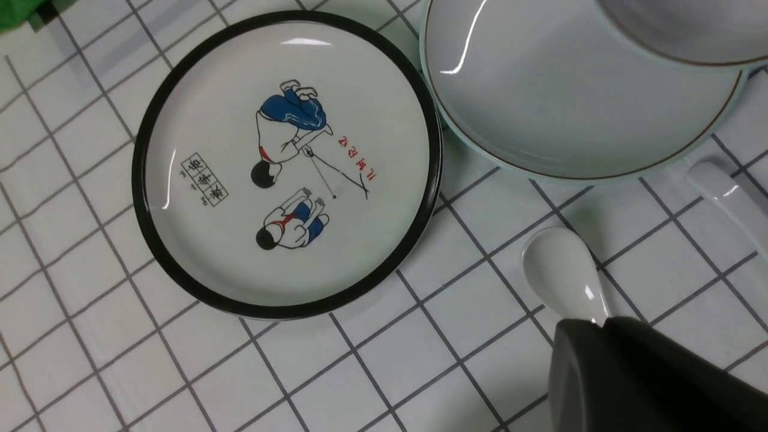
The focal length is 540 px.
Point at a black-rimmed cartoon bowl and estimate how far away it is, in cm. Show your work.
Position in the image: (289, 153)
Endpoints: (133, 165), (441, 165)
Apparent span = 441 - 133 = 308 px
Physical span ≈ 18.6 cm
Distance from the camera = focal length · physical span / apparent span = 540 · 18.6 / 308 = 32.6 cm
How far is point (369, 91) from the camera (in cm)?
32.7
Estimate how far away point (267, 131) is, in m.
0.338
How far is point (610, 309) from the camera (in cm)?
29.7
